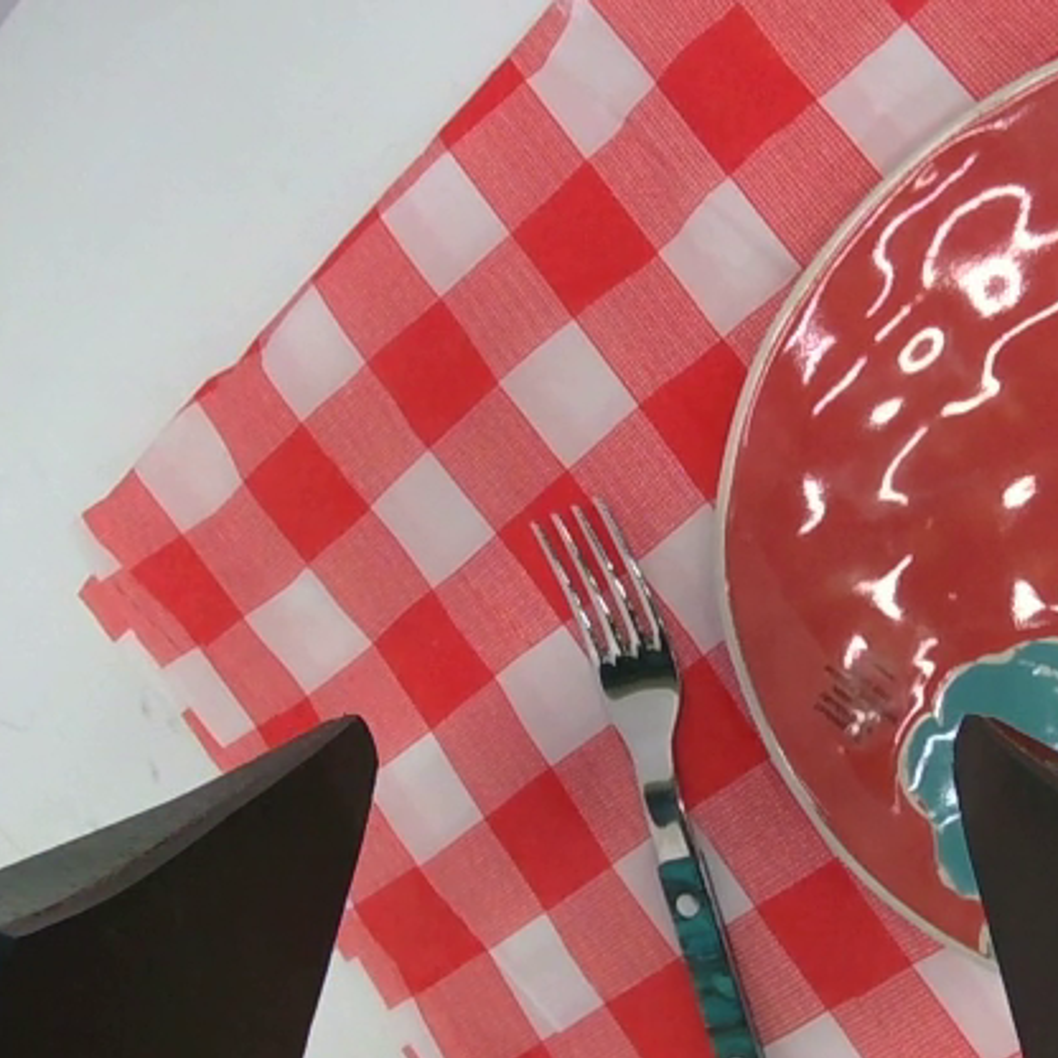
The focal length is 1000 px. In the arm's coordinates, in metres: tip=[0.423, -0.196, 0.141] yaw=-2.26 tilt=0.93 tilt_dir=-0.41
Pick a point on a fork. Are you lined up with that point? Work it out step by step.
Fork: pixel (609, 598)
Spot straight below the gripper: (811, 695)
Gap right in the picture ≈ -0.060 m
Gap up in the picture ≈ 0.024 m
Picture right, in the arm's axes = (cos(yaw), sin(yaw)) = (cos(-2.26), sin(-2.26)) = (-0.636, -0.772)
Picture up, in the arm's axes = (-sin(yaw), cos(yaw)) = (0.772, -0.636)
Move = gap right × picture right + gap up × picture up = -0.060 × (-0.636, -0.772) + 0.024 × (0.772, -0.636) = (0.057, 0.031) m
New position = tip + move = (0.423, -0.196) + (0.057, 0.031) = (0.480, -0.165) m
Distance to move = √(0.057² + 0.031²) = 0.065 m
Lined up (within 0.02 m)? 0.065 ≥ 0.02, so no
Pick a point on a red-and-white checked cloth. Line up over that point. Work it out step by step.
Red-and-white checked cloth: pixel (525, 342)
Spot straight below the gripper: (811, 695)
Gap right in the picture ≈ -0.084 m
Gap up in the picture ≈ 0.098 m
Picture right, in the arm's axes = (cos(yaw), sin(yaw)) = (cos(-2.26), sin(-2.26)) = (-0.636, -0.772)
Picture up, in the arm's axes = (-sin(yaw), cos(yaw)) = (0.772, -0.636)
Move = gap right × picture right + gap up × picture up = -0.084 × (-0.636, -0.772) + 0.098 × (0.772, -0.636) = (0.129, 0.003) m
New position = tip + move = (0.423, -0.196) + (0.129, 0.003) = (0.552, -0.193) m
Distance to move = √(0.129² + 0.003²) = 0.129 m
Lined up before the move (within 0.02 m)? 0.129 ≥ 0.02, so no
